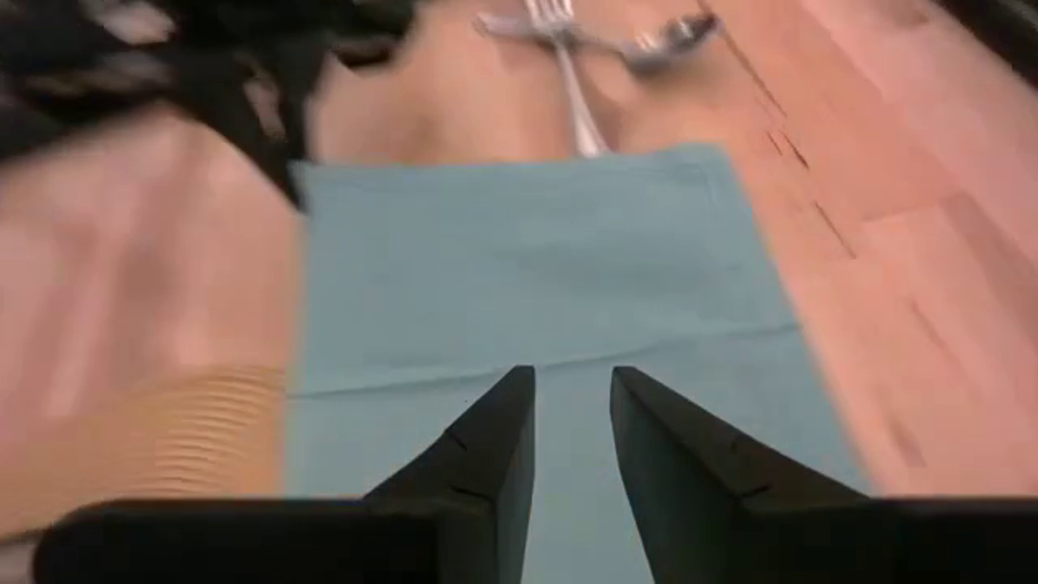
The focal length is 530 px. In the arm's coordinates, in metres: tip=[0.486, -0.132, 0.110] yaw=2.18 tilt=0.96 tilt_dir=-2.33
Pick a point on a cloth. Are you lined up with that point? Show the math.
Cloth: pixel (581, 266)
Where the gripper would land, going straight down: (629, 497)
Offset right in the picture ≈ -0.011 m
Offset up in the picture ≈ 0.106 m
Picture right, in the arm's axes = (cos(yaw), sin(yaw)) = (cos(2.18), sin(2.18)) = (-0.572, 0.820)
Picture up, in the arm's axes = (-sin(yaw), cos(yaw)) = (-0.820, -0.572)
Move = offset right · picture right + offset up · picture up = -0.011 · (-0.572, 0.820) + 0.106 · (-0.820, -0.572) = (-0.081, -0.070) m
Goal = tip + move = (0.486, -0.132) + (-0.081, -0.070) = (0.405, -0.202) m
Distance to move = √((-0.081)² + (-0.070)²) = 0.107 m
Lined up (within 0.02 m)? 0.107 ≥ 0.02, so no
